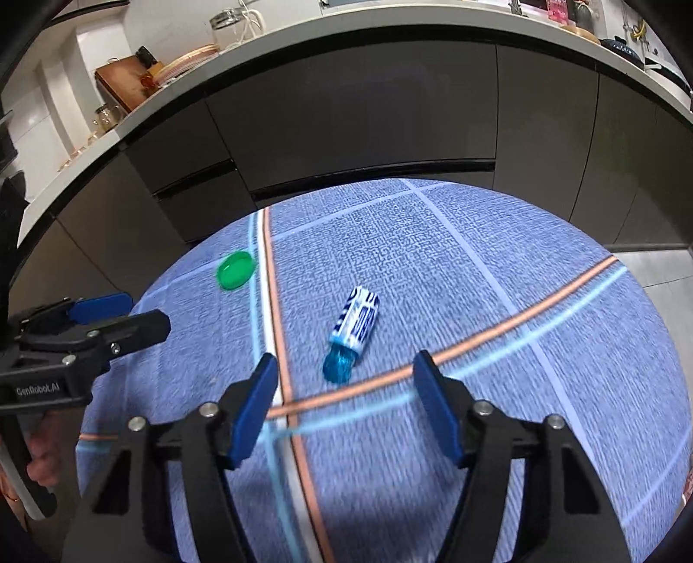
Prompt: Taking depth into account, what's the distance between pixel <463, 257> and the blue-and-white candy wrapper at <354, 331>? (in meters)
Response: about 0.097 meters

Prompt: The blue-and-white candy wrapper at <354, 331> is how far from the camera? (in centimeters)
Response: about 14.3 centimeters

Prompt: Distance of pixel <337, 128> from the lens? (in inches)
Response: about 20.8 inches

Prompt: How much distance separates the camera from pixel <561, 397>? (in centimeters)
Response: about 10.3 centimeters

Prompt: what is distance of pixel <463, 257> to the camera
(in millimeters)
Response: about 177 millimeters

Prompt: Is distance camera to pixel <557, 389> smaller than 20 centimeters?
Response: yes

